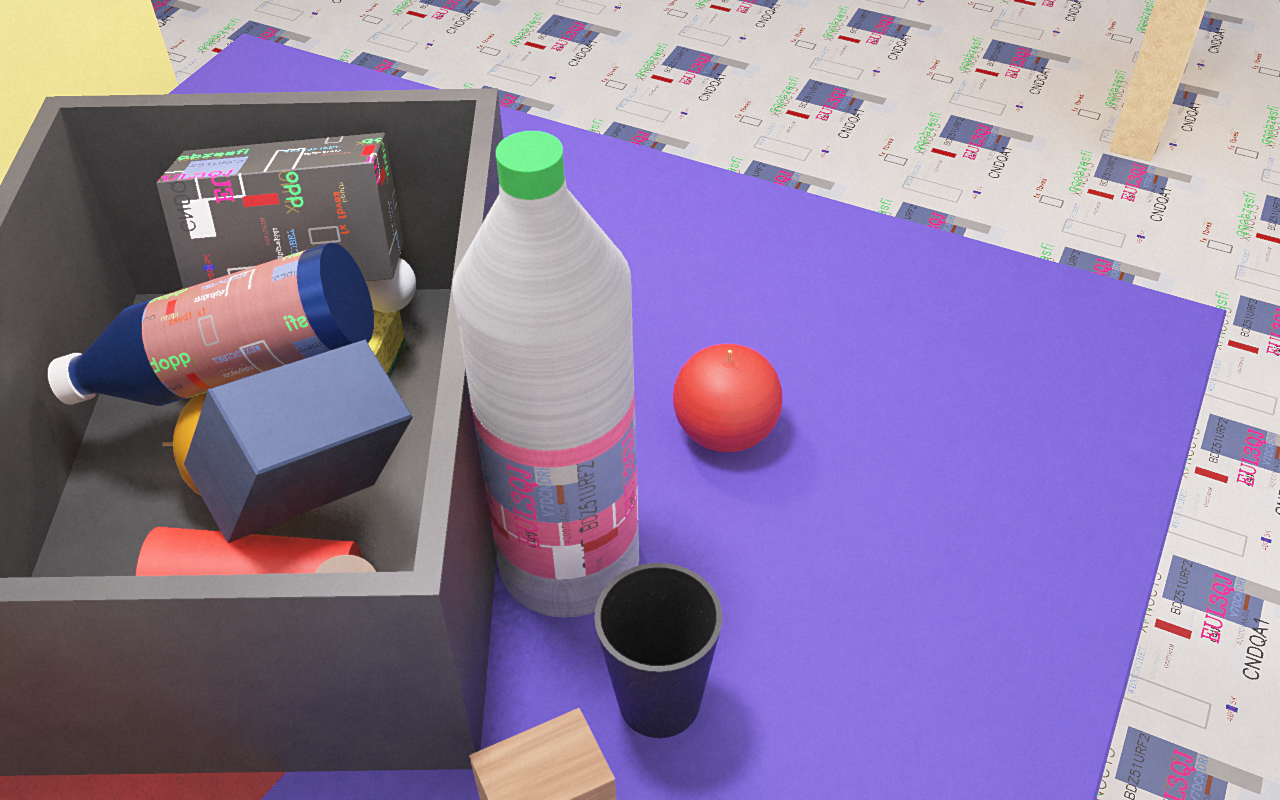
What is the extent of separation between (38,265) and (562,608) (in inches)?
15.60

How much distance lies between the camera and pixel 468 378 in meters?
0.670

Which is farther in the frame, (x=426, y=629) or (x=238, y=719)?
(x=238, y=719)

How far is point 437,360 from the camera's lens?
0.926m

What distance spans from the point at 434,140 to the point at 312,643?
1.272 feet

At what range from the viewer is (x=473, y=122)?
0.866 m

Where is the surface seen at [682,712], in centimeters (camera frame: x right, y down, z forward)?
(2.3, 17.0, 70.7)

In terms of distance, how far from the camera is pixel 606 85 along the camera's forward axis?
8.896 feet

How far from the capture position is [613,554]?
75.6cm

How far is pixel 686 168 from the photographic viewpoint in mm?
1077

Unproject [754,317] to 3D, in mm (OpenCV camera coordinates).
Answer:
(84, -61, 956)

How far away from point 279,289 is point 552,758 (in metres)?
0.308

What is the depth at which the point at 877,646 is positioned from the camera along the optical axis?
2.514 ft

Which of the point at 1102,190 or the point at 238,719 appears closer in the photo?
the point at 238,719

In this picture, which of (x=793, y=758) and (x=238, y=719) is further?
(x=793, y=758)

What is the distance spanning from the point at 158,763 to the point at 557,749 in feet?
0.751

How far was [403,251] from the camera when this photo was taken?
94.9cm

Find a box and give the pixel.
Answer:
[282,205]
